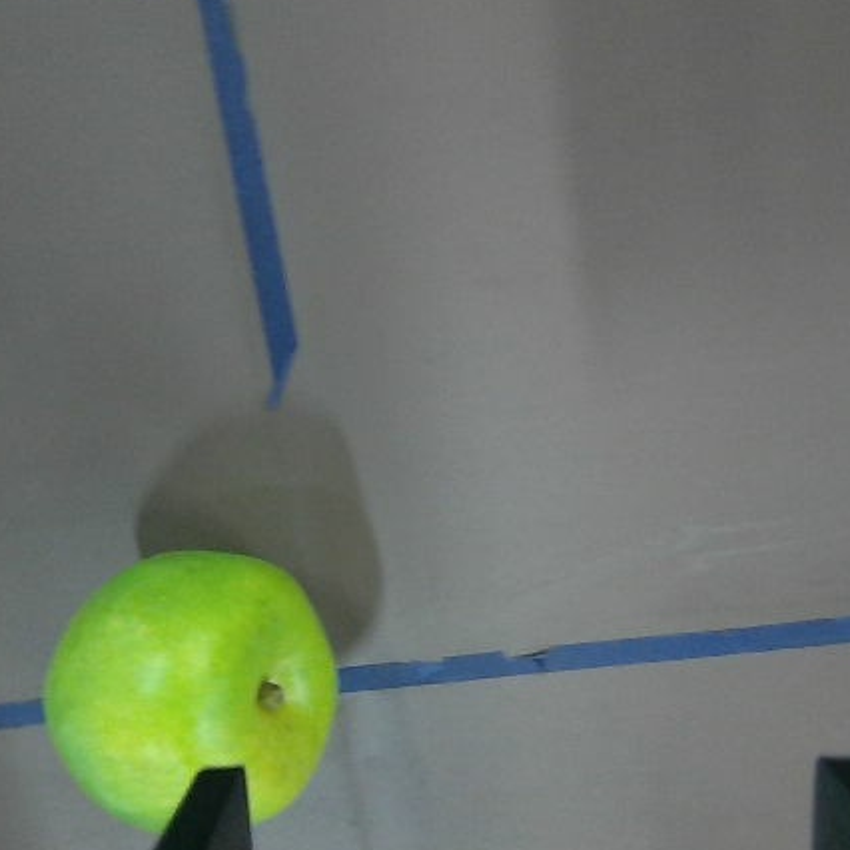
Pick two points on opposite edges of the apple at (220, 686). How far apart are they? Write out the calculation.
Actual span ≈ 8.4 cm
Opposite edges: (44, 701), (336, 677)
Span in pixels = sqrt((336 - 44)^2 + (701 - 677)^2) = 293 px
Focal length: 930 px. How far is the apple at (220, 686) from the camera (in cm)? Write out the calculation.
Depth = focal length * actual span / span in pixels = 930 * 8.4 / 293 = 26.7 cm
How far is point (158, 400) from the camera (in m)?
0.29
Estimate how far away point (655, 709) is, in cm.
32.0
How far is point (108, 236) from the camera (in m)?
0.28
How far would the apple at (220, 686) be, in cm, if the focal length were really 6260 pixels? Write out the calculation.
Depth = focal length * actual span / span in pixels = 6260 * 8.4 / 293 = 179.5 cm
